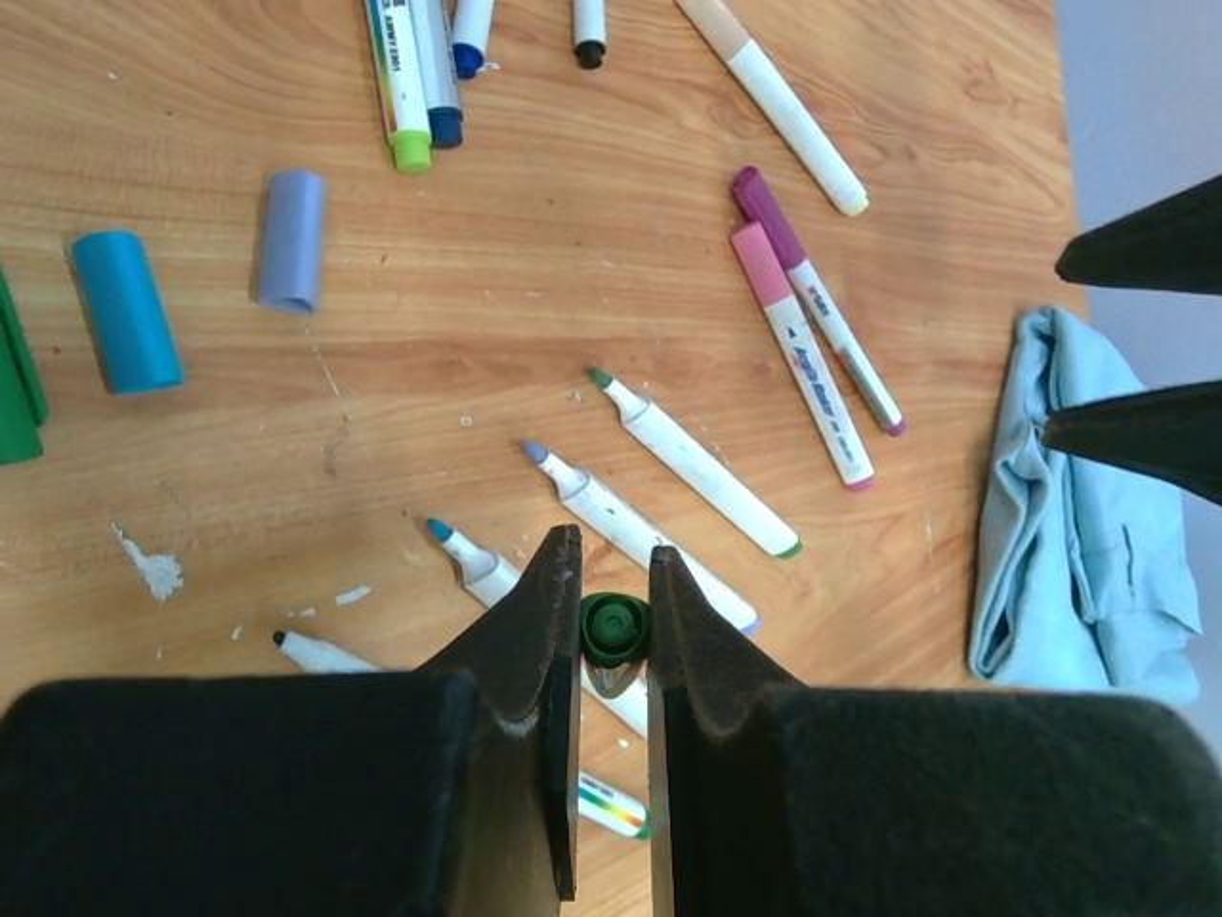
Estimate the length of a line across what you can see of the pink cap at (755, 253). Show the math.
Real span ~ 3.1 cm
Opposite edges: (743, 227), (778, 301)
Span in pixels = sqrt((778 - 743)**2 + (301 - 227)**2) = 82 px
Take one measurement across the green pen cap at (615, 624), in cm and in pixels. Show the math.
Real span ~ 1.2 cm
Opposite edges: (615, 593), (615, 667)
Span in pixels = 667 - 593 = 74 px
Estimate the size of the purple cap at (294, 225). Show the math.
Real span ~ 3.1 cm
Opposite edges: (287, 309), (299, 170)
Span in pixels = sqrt((299 - 287)**2 + (309 - 170)**2) = 140 px
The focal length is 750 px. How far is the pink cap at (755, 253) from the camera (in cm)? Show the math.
Distance from the camera = focal length * real span / span in pixels = 750 * 3.1 / 82 = 28.4 cm
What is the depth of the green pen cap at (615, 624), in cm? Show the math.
Distance from the camera = focal length * real span / span in pixels = 750 * 1.2 / 74 = 12.2 cm
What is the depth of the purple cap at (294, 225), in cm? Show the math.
Distance from the camera = focal length * real span / span in pixels = 750 * 3.1 / 140 = 16.6 cm
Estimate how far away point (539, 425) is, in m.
0.22
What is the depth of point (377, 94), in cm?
19.1
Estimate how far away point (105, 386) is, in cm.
14.8
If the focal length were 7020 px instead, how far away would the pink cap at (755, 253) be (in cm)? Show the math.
Distance from the camera = focal length * real span / span in pixels = 7020 * 3.1 / 82 = 265.4 cm
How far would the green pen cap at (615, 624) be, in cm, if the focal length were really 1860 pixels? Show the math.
Distance from the camera = focal length * real span / span in pixels = 1860 * 1.2 / 74 = 30.2 cm
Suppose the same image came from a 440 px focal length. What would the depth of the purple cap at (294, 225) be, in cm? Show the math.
Distance from the camera = focal length * real span / span in pixels = 440 * 3.1 / 140 = 9.7 cm
